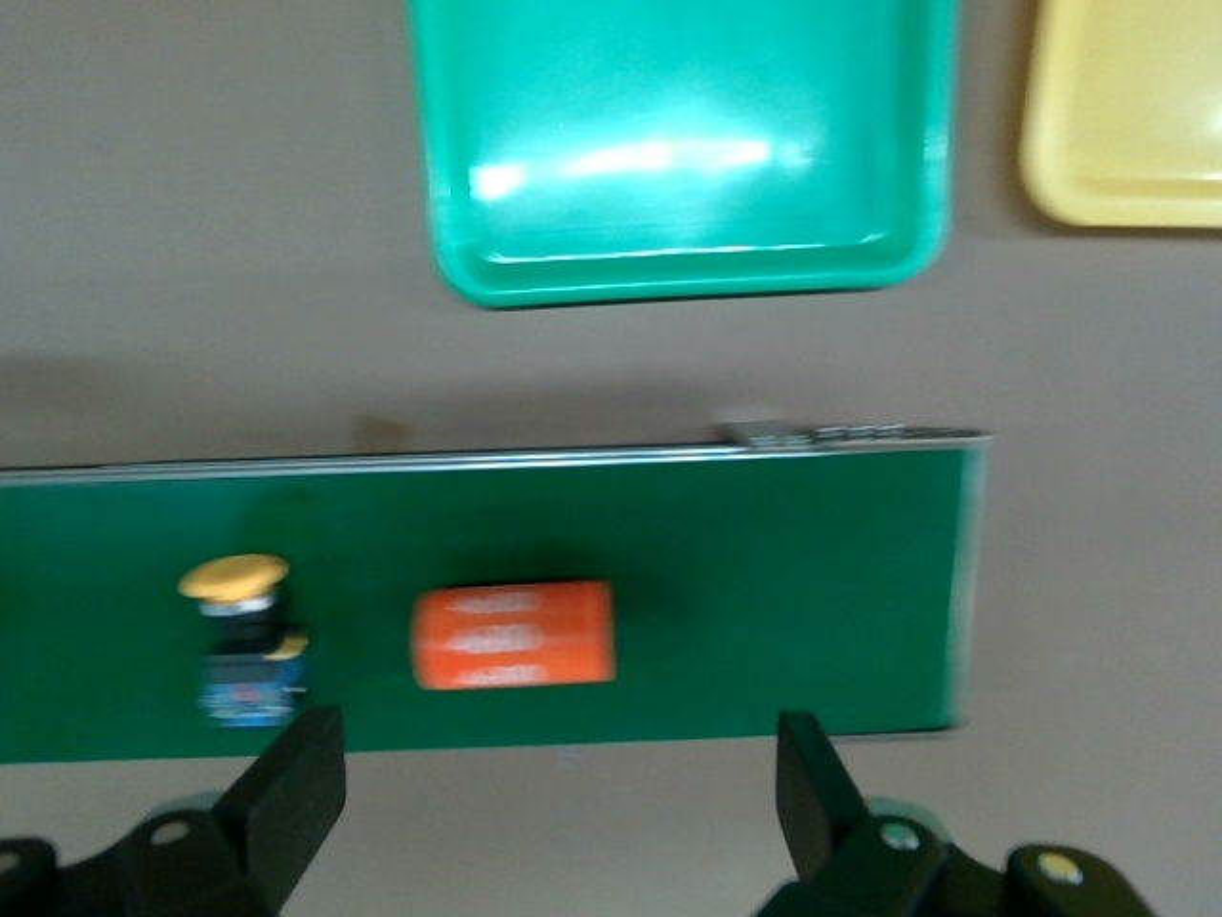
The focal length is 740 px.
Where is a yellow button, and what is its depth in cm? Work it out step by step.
Position in the image: (239, 577)
Edges: (184, 578), (283, 578)
Apparent size = 283 - 184 = 99 px
Real size ~ 4.7 cm
Depth = focal length * real size / apparent size = 740 * 4.7 / 99 = 35.1 cm
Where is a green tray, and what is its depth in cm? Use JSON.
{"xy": [791, 572], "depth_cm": 35.6}
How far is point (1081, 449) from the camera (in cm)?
41.3
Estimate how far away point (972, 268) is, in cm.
38.9
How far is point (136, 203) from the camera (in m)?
0.378
